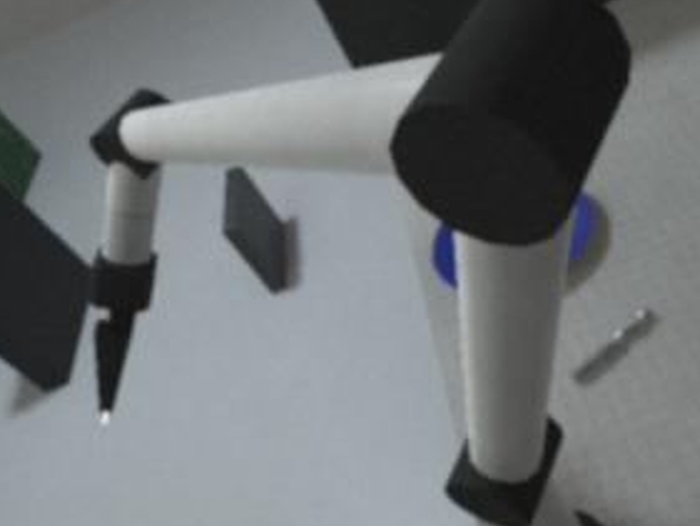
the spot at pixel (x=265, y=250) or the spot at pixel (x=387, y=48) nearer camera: the spot at pixel (x=387, y=48)
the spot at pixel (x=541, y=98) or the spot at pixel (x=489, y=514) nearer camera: the spot at pixel (x=541, y=98)
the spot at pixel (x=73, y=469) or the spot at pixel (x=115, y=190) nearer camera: the spot at pixel (x=115, y=190)
